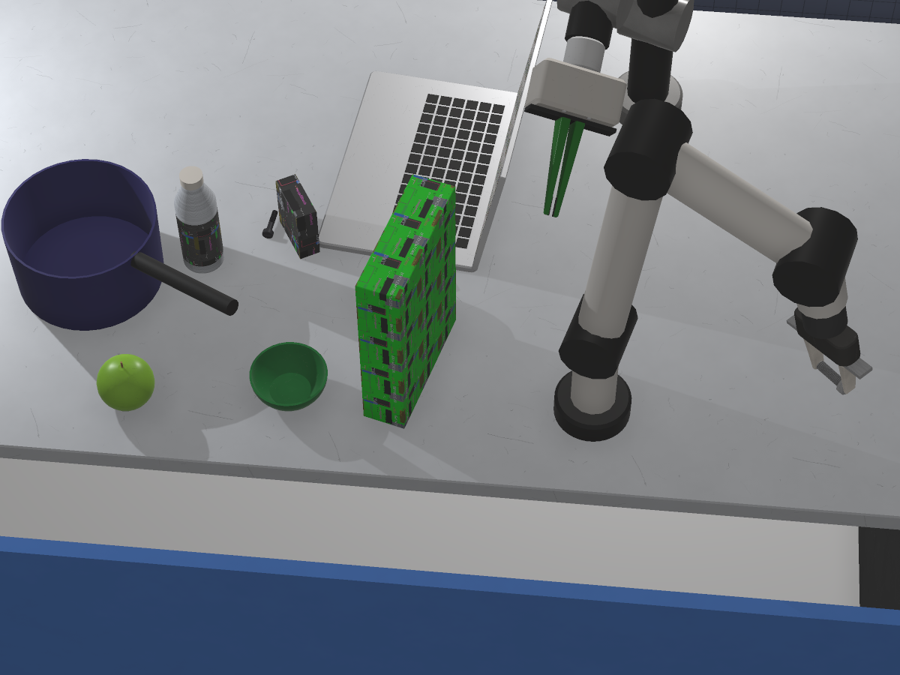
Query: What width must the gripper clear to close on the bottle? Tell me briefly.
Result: 0.05 m, roughly.
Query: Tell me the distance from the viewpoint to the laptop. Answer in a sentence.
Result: I'd estimate 2.96 m.
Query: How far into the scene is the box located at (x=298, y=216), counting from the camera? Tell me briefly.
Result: 2.80 m from the camera.
